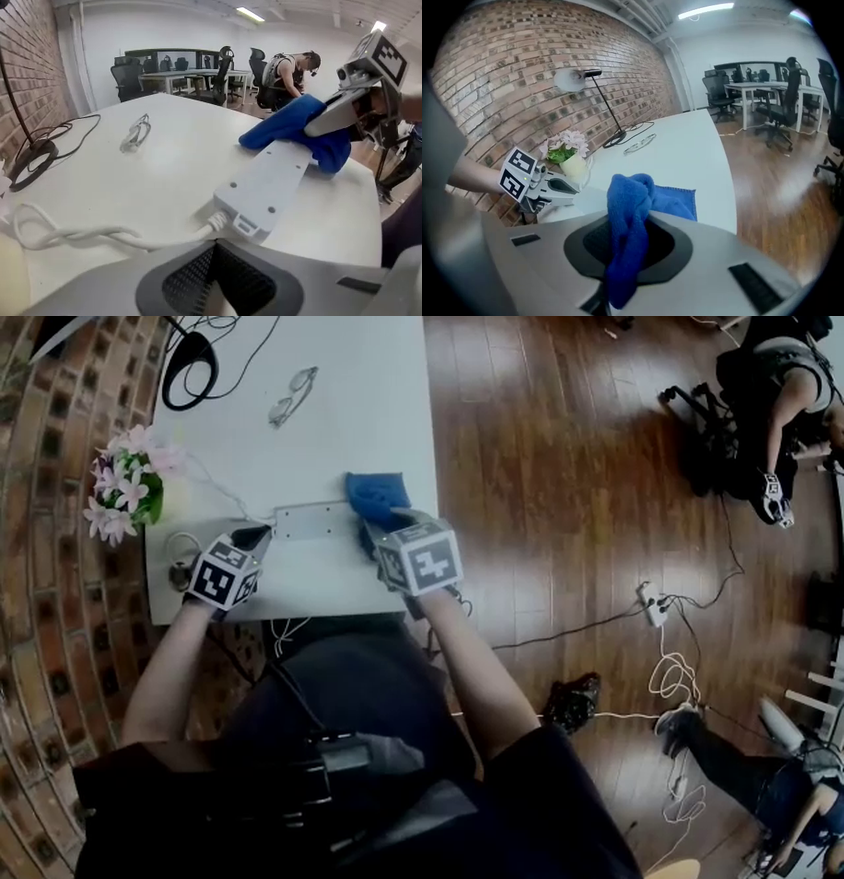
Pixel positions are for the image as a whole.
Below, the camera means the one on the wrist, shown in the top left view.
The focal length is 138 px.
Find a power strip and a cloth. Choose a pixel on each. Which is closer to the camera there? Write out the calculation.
Power strip: pixel (269, 183), depth: about 13.2 cm
Cloth: pixel (292, 126), depth: about 17.0 cm
Depths: 13.2 < 17.0
Answer: power strip
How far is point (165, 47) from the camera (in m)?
2.825
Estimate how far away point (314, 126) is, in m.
0.156
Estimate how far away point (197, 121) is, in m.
0.305
